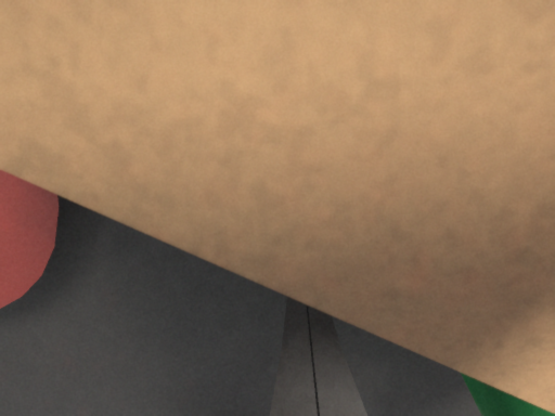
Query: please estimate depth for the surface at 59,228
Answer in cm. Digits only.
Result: 11.1
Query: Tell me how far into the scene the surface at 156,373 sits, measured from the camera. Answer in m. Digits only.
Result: 0.176
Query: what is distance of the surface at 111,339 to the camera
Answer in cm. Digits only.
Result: 15.6
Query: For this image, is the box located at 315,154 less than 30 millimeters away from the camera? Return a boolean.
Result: true
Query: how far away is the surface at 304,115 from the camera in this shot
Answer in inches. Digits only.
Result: 0.6
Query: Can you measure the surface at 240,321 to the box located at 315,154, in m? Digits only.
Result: 0.141
